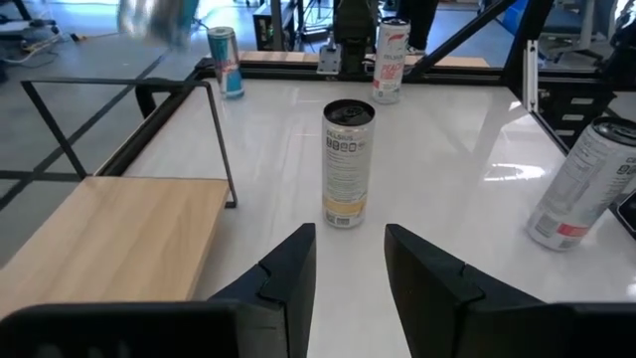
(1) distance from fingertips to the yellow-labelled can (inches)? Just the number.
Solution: 9.5
